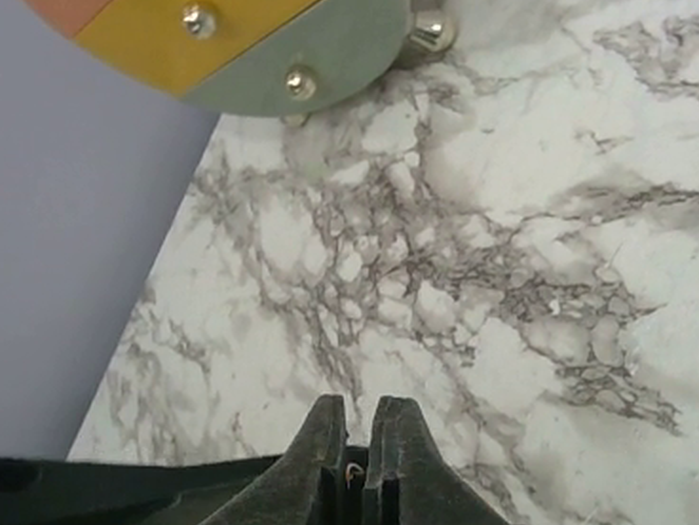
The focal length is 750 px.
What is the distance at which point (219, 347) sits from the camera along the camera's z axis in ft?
1.977

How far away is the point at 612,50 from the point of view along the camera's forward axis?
39.2 cm

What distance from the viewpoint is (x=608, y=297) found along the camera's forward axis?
13.58 inches

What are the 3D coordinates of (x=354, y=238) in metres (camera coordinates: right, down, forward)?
(0.004, -0.016, 0.511)

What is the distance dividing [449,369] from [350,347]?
9.0cm

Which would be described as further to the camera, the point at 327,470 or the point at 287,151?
the point at 287,151

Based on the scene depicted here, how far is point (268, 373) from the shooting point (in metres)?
0.539

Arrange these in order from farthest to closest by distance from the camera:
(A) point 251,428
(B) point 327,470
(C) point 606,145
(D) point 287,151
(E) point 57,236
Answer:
(E) point 57,236 → (D) point 287,151 → (A) point 251,428 → (C) point 606,145 → (B) point 327,470

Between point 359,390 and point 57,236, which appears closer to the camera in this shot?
point 359,390

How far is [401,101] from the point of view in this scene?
52.0 centimetres

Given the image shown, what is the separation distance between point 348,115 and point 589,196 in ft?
0.785

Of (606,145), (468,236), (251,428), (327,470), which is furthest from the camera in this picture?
(251,428)

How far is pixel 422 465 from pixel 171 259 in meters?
0.644

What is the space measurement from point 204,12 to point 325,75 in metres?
0.092

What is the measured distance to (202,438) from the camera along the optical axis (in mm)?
581

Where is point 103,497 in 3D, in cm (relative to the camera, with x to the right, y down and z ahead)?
(-5.4, 5.1, 16.4)

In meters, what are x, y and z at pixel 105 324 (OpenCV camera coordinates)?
(-0.252, 0.065, 0.790)

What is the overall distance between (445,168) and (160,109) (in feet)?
1.253

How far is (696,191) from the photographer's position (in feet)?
1.078

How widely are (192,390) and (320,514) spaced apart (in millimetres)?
547

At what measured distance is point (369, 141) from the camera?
533mm

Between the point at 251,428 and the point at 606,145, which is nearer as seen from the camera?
the point at 606,145

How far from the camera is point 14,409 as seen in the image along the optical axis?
0.771 metres
